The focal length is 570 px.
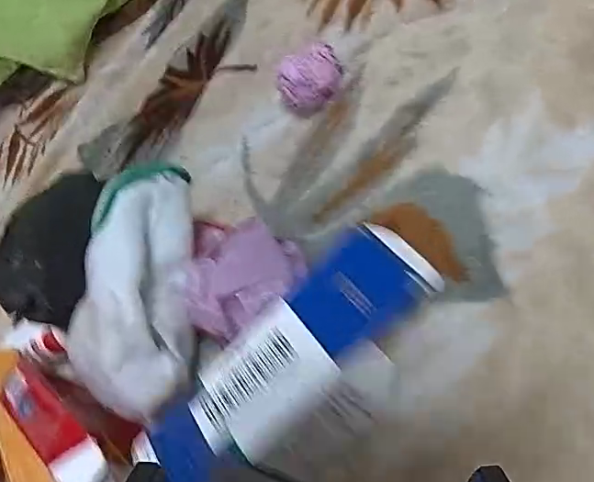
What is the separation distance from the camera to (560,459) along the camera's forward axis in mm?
137

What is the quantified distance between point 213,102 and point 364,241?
7.16 inches

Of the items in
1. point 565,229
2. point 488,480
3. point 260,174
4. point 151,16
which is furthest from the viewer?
point 151,16

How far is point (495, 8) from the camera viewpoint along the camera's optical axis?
0.769 ft

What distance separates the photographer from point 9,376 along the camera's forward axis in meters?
0.22

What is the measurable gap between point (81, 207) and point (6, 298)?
0.180ft

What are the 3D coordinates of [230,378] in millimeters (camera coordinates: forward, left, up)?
(169, 20, -42)

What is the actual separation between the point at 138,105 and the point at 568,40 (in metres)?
0.28

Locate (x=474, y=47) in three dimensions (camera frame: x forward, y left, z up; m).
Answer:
(0.231, -0.076, 0.087)

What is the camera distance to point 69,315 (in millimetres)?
228

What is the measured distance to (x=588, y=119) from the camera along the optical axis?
0.600 feet

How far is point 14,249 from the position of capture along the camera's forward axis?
0.23 meters

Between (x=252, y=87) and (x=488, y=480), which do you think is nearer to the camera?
(x=488, y=480)

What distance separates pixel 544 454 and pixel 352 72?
0.20 meters

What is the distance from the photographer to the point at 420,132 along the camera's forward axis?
226 mm

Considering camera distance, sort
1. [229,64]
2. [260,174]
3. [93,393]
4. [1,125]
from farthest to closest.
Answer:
[1,125] > [229,64] > [260,174] > [93,393]

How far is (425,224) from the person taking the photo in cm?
20.4

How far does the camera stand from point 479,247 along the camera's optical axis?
0.19 metres

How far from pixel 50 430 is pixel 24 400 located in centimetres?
2.7

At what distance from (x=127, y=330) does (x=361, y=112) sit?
0.14m

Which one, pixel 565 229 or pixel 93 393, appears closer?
pixel 565 229

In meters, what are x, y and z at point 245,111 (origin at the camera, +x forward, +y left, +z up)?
(0.303, 0.028, 0.071)

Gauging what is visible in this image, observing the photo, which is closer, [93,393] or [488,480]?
[488,480]
